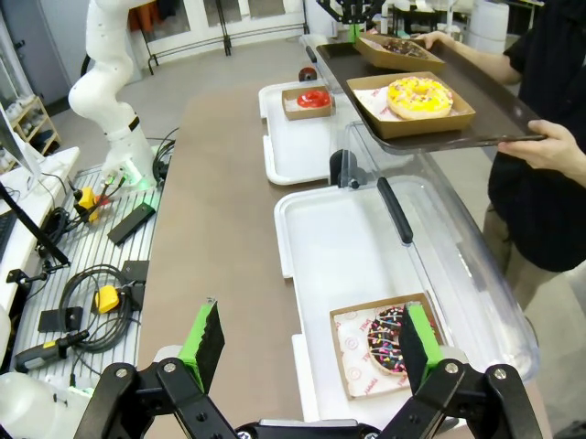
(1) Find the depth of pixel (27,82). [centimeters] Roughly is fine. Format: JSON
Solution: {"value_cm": 256}
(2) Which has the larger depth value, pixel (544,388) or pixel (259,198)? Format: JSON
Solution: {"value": "pixel (544,388)"}
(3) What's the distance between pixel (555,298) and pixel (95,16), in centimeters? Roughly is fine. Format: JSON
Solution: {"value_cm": 209}
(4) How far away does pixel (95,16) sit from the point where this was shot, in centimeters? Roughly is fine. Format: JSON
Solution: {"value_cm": 56}
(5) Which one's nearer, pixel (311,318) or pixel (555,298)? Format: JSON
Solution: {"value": "pixel (311,318)"}
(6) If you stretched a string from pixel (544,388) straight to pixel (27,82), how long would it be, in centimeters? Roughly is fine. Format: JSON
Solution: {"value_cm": 493}
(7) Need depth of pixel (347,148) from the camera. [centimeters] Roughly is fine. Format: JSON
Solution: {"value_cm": 59}
